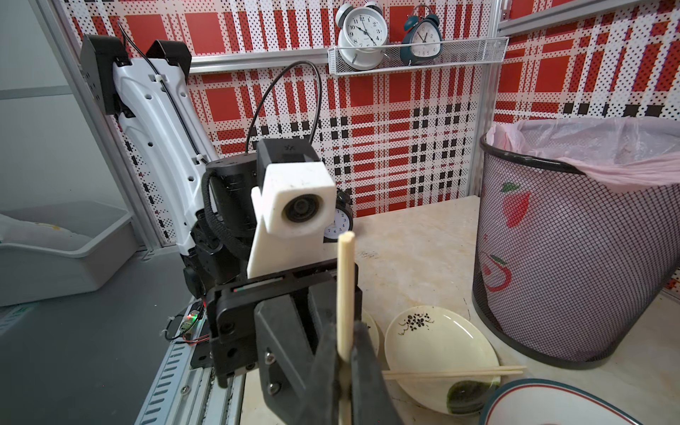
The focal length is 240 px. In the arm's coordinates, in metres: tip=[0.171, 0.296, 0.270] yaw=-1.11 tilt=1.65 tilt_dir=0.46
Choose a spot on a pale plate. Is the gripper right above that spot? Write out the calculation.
Pale plate: pixel (443, 346)
Where the gripper would land: (343, 344)
Offset right in the picture ~ 0.142 m
Offset up in the picture ~ 0.196 m
Picture right, in the arm's axes = (cos(yaw), sin(yaw)) = (cos(-1.11), sin(-1.11)) = (0.445, -0.896)
Picture up, in the arm's axes = (-sin(yaw), cos(yaw)) = (0.896, 0.445)
Move = offset right * picture right + offset up * picture up = 0.142 * (0.445, -0.896) + 0.196 * (0.896, 0.445) = (0.239, -0.040) m
New position = tip + move = (0.171, 0.296) + (0.239, -0.040) = (0.410, 0.256) m
Length of the move = sqrt(0.239**2 + (-0.040)**2) = 0.242 m
Lined up (within 0.02 m)? 0.242 >= 0.02, so no
